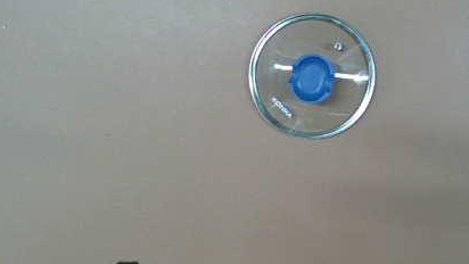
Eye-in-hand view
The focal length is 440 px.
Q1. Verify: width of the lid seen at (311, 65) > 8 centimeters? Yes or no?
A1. Yes

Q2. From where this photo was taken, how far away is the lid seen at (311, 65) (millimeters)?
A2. 555

